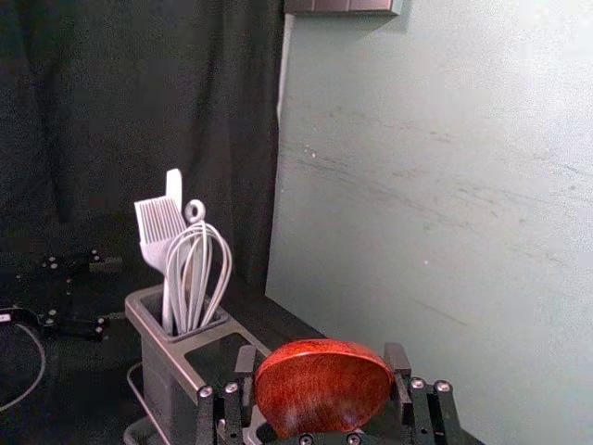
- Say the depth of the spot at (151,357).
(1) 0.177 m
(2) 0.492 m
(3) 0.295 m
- 3
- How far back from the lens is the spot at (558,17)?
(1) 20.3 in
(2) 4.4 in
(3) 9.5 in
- 1
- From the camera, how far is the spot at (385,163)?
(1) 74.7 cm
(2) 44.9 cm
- 1
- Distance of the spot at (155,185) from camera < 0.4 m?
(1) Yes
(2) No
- 2
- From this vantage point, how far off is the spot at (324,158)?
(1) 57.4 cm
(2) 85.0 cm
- 2
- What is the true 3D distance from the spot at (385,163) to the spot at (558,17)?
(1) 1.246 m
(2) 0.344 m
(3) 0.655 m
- 2
